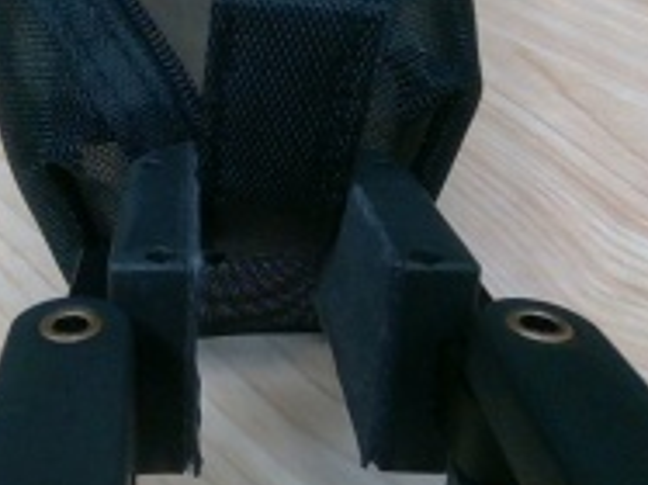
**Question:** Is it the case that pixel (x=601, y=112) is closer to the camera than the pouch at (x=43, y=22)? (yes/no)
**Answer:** no

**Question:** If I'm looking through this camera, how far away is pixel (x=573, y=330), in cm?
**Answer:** around 7.7 centimeters

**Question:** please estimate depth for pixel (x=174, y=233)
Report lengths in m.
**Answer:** around 0.077 meters

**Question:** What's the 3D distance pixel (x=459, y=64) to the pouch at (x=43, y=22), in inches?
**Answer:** around 2.1 inches

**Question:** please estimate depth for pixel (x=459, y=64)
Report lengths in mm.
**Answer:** around 100 millimeters

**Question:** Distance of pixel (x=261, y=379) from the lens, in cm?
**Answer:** around 15.1 centimeters

